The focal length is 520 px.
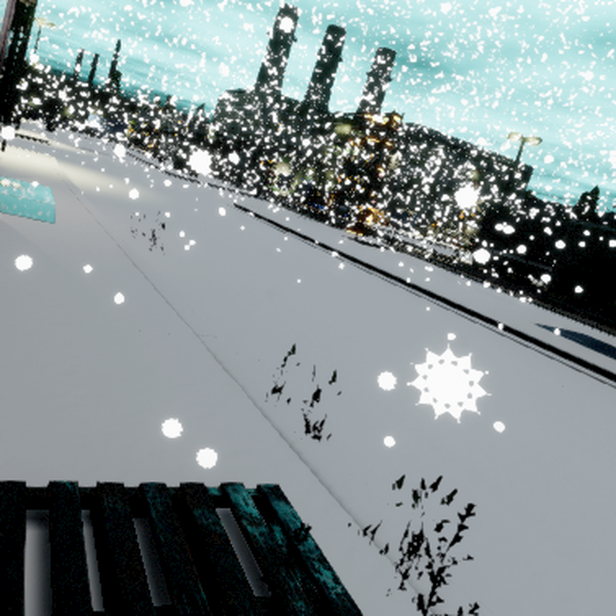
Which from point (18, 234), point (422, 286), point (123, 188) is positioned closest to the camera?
point (18, 234)

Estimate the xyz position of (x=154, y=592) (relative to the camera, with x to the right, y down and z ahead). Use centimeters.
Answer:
(-87, 155, 307)

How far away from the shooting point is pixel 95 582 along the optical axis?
298cm

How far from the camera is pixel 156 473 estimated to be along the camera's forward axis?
13.3 ft

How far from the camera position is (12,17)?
1260 centimetres

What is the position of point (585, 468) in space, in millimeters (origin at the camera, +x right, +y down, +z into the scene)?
(3721, 2097, 8100)

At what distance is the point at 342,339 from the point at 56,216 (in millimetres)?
7477

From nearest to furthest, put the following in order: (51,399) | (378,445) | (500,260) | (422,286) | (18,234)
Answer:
1. (51,399)
2. (378,445)
3. (18,234)
4. (422,286)
5. (500,260)

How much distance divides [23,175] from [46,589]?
58.1 ft

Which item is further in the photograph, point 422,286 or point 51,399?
point 422,286

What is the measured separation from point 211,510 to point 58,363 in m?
2.52

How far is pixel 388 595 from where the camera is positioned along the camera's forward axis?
375 cm

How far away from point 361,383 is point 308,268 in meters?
9.65

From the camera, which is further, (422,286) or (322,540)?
(422,286)

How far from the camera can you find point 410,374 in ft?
31.7

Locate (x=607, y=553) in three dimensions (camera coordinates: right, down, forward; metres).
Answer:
(2.88, 2.34, 5.98)

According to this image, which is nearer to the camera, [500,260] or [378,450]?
[378,450]

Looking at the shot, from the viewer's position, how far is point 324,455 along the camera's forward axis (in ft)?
16.9

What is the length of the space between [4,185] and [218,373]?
33.6ft

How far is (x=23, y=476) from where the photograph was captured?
3487 millimetres

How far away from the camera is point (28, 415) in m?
4.15

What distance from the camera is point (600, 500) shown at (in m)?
7.16

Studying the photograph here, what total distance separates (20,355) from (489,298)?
20450mm
